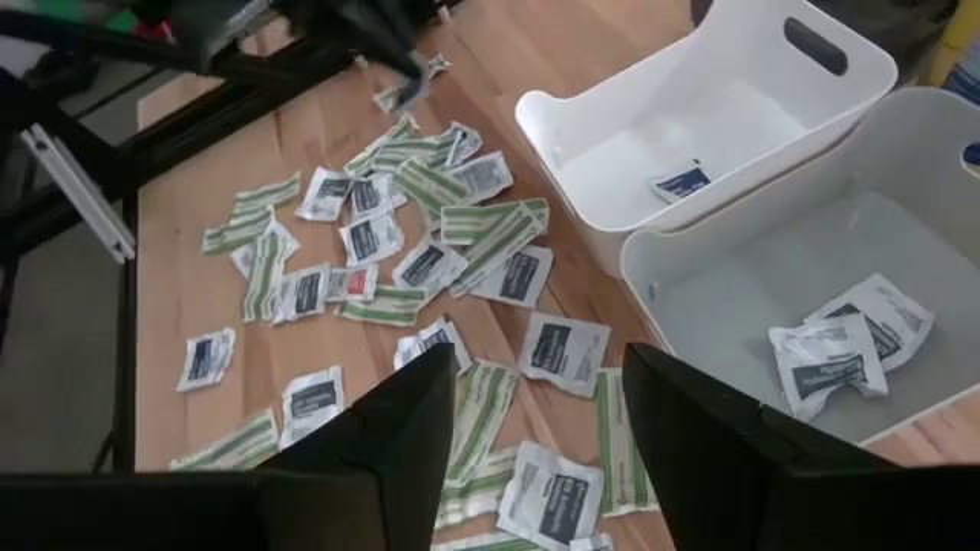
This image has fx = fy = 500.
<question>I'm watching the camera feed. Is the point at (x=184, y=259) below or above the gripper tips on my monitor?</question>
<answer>above</answer>
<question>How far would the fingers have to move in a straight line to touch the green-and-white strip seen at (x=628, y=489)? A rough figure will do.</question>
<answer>21 cm</answer>
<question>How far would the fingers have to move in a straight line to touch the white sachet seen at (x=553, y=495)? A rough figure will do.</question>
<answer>22 cm</answer>
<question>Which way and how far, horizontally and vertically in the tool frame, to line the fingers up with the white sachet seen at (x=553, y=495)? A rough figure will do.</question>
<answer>right by 2 cm and down by 17 cm</answer>
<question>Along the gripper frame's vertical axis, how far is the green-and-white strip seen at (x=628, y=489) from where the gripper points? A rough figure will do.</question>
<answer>down by 16 cm</answer>
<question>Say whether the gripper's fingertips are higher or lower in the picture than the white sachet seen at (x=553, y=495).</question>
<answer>higher</answer>
